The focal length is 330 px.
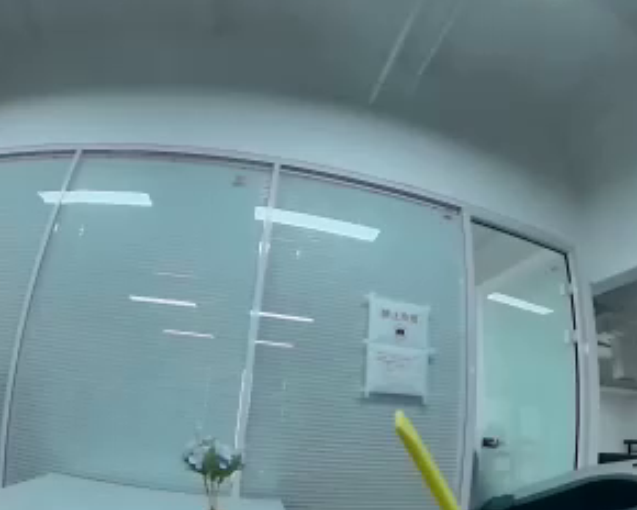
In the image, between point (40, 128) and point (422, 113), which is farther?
point (422, 113)

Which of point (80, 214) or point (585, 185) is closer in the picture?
point (80, 214)

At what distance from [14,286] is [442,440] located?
7.423ft

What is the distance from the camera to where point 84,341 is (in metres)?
1.25

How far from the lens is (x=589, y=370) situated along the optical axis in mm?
1745

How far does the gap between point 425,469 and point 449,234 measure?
6.362 feet

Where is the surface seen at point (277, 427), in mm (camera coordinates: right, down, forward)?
(-171, 721, 1259)

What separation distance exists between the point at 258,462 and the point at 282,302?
0.73 metres

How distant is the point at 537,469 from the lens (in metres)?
1.45

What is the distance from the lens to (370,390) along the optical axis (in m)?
1.41

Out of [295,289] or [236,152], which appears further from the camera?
[236,152]

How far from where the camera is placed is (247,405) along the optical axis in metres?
1.27

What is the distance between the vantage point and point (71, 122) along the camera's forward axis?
1.80m

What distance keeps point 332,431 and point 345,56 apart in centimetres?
252.2

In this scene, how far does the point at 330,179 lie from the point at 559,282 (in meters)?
1.69

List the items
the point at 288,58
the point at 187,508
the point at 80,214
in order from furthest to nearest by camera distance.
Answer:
the point at 288,58, the point at 80,214, the point at 187,508

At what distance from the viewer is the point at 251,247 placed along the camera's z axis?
161.0 cm

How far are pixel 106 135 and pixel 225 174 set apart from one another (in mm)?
782

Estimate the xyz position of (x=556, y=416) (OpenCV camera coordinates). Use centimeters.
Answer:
(148.8, 87.6, 162.4)

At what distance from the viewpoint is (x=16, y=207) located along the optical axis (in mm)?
1484

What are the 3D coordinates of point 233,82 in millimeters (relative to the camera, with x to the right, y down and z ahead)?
(-516, -1128, 2126)

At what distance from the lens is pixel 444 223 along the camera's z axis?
1.95 m

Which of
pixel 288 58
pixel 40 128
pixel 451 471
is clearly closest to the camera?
pixel 451 471
